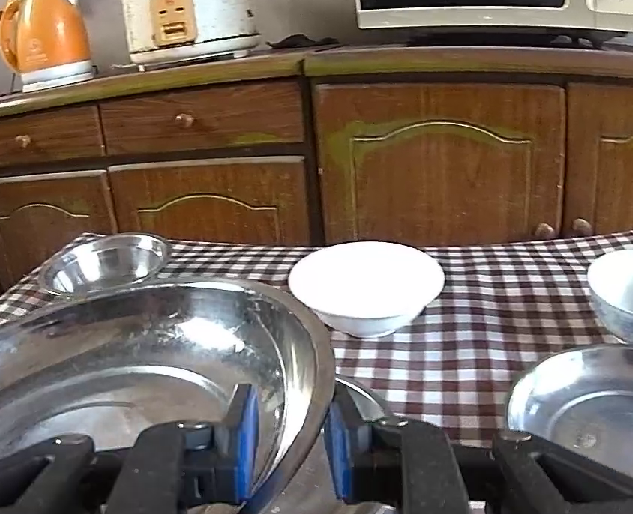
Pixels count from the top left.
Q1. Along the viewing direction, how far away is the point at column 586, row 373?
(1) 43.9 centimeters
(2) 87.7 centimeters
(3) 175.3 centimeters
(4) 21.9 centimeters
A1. 1

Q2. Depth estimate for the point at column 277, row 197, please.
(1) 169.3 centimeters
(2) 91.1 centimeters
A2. 2

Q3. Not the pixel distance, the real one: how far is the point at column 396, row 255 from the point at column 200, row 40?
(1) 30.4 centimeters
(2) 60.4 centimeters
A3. 2

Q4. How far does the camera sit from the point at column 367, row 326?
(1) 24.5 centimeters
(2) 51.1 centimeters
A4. 2

